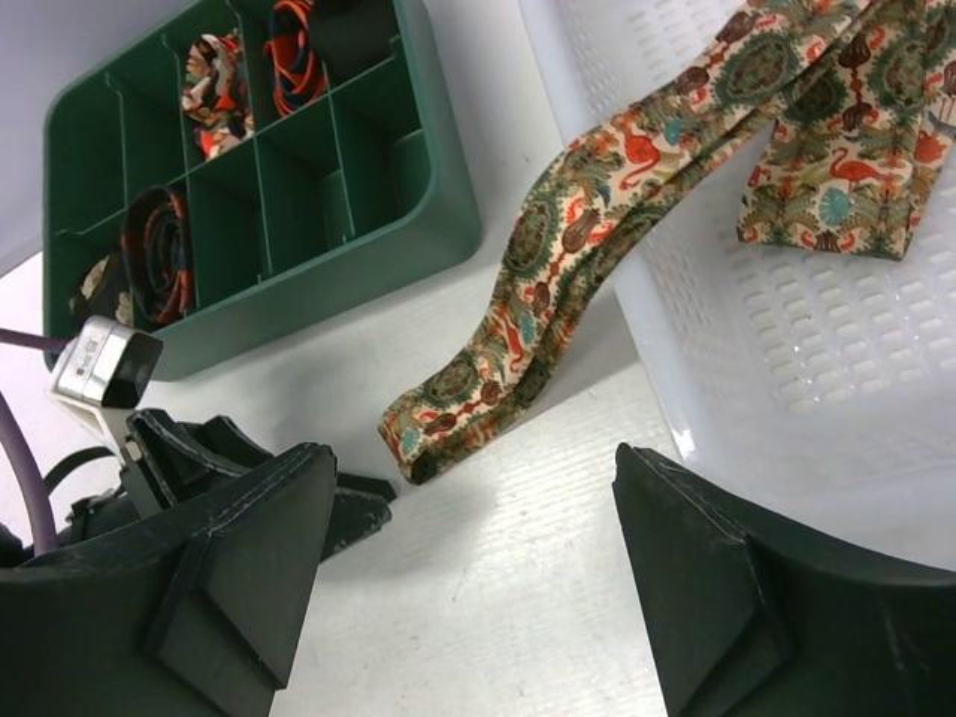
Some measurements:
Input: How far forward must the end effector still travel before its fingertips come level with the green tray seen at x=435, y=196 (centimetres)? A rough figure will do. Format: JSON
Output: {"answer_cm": 17}
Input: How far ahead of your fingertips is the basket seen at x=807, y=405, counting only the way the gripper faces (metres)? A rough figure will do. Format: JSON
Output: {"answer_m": 0.08}
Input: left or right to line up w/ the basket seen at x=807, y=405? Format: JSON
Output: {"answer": "right"}
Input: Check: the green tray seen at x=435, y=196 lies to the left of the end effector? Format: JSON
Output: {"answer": true}
